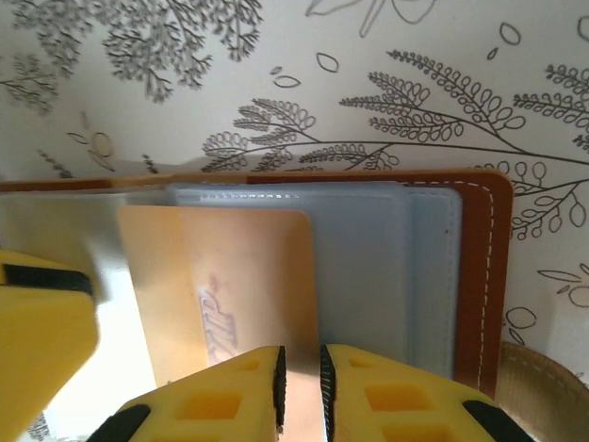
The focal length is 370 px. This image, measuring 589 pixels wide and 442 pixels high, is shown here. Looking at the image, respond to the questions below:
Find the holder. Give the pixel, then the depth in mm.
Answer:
[485, 278], 79 mm

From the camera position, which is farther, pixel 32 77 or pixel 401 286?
pixel 32 77

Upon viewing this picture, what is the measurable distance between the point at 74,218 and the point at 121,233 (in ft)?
0.064

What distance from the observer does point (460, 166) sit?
0.076 m

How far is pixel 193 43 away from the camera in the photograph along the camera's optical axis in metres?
0.089

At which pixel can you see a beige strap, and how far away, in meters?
[552, 391], 0.079 meters

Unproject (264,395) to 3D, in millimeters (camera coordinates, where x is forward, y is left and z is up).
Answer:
(66, 5, -31)

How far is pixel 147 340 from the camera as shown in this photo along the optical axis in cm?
11.1

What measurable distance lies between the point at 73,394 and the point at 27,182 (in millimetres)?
86

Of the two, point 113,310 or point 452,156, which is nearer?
point 452,156

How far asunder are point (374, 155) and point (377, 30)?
0.083 feet

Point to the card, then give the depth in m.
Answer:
(231,270), 0.091 m

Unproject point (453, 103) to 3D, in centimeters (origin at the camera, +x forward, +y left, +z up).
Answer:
(7.3, -3.2, 2.4)

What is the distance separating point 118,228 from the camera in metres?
0.104

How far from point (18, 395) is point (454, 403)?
0.083 metres

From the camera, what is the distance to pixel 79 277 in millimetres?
110

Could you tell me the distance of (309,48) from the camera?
0.079 meters

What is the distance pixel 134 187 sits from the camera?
10.7cm

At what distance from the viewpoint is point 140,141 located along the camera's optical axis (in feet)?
0.341

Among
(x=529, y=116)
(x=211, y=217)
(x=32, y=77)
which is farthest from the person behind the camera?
(x=32, y=77)
